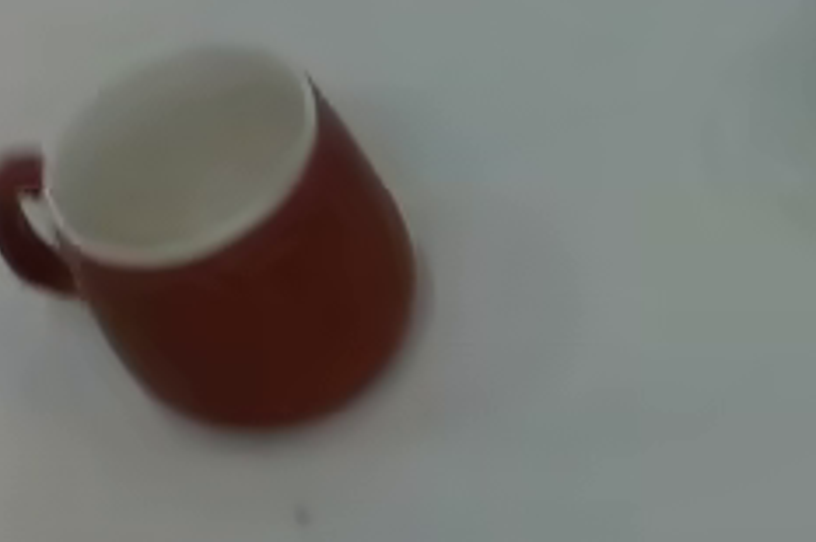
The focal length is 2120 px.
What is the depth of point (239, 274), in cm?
56.7
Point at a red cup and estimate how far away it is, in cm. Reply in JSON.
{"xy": [232, 243], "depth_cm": 55.9}
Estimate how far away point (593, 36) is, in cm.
69.7
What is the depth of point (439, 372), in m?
0.634
